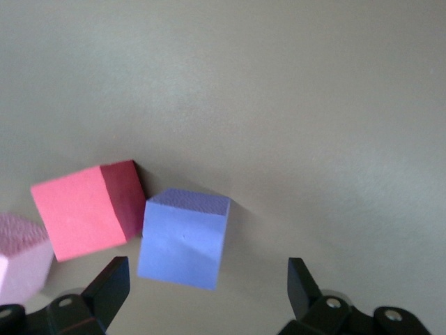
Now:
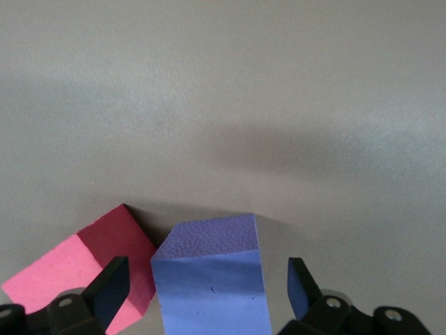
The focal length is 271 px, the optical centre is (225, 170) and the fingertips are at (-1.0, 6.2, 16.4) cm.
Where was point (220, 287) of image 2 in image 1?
[190, 236]
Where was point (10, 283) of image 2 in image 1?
[38, 188]
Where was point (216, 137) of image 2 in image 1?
[219, 131]
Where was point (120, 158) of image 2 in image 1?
[142, 124]
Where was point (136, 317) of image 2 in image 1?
[122, 241]
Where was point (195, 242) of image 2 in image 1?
[181, 201]
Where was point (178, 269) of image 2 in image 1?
[164, 214]
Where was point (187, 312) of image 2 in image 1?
[160, 248]
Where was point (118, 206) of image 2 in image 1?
[128, 160]
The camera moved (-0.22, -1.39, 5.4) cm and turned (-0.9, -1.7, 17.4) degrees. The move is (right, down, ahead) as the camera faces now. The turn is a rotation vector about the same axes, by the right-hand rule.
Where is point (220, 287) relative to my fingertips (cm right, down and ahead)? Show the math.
Match in image 1: (190, 236)
Lens distortion: small
Corrected for the turn = (190, 236) rotated by (0.9, 1.7, -17.4) degrees = (219, 238)
Shift in y = 238 - 287 = -49 px
Pixels from centre = 238 - 170 = 68 px
Depth = (focal length * move down - pixels from centre * move ahead) / shift = (271 * (-1.39) - 68 * 5.4) / (-49) = (-376.69 - 367.2) / (-49) = -743.89 / (-49) = 15.2 cm
Right of the camera = (x - centre x) * depth / focal length = (220 - 225) * 15.2 / 271 = -0.3 cm
Down from the camera = (y - centre y) * depth / focal length = (287 - 170) * 15.2 / 271 = 6.6 cm
Offset = (right, down, depth) - fingertips = (-0.3, 6.6, 15.2) - (-1.0, 6.2, 16.4) = (0.7, 0.4, -1.2) cm
Would the fingertips close on that exact spot? yes
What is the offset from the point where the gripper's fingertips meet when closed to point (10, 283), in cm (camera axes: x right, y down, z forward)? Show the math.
Match in image 1: (38, 188)
Lens distortion: small
Corrected for the turn = (38, 188) rotated by (0.9, 1.7, -17.4) degrees = (63, 236)
Shift in x = 63 - 10 = 53 px
Pixels from centre = 63 - 225 = -162 px
Depth = (focal length * move right - pixels from centre * move ahead) / shift = (271 * (-0.22) - (-162) * 5.4) / 53 = (-59.62 - (-874.8)) / 53 = 815.18 / 53 = 15.4 cm
Right of the camera = (x - centre x) * depth / focal length = (10 - 225) * 15.4 / 271 = -12.2 cm
Down from the camera = (y - centre y) * depth / focal length = (283 - 170) * 15.4 / 271 = 6.4 cm
Offset = (right, down, depth) - fingertips = (-12.2, 6.4, 15.4) - (-1.0, 6.2, 16.4) = (-11.2, 0.2, -1.0) cm
Would the fingertips close on that exact spot? no
